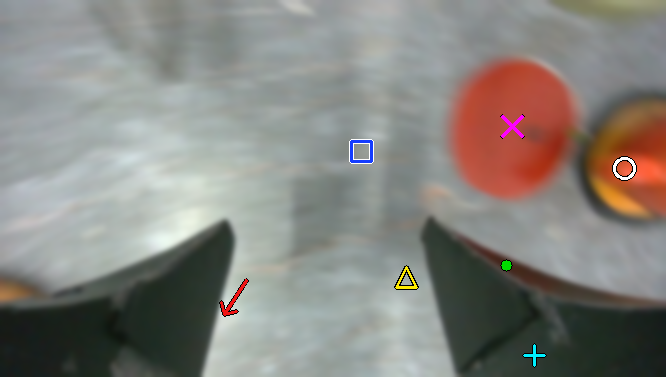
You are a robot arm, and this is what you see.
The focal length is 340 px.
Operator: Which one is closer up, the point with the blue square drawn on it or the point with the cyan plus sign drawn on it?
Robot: point with the cyan plus sign drawn on it
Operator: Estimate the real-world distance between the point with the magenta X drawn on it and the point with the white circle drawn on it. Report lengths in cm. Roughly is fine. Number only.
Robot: 6
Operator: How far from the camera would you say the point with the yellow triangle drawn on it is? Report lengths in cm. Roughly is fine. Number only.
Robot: 21
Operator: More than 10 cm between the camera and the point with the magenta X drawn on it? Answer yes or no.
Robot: Yes.
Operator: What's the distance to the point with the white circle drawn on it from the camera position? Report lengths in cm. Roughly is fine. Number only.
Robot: 16
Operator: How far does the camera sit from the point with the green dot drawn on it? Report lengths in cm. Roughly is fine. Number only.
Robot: 9
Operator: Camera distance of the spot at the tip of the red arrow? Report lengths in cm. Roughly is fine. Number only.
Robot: 21
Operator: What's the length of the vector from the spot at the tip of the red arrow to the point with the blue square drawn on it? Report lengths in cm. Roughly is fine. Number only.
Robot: 13
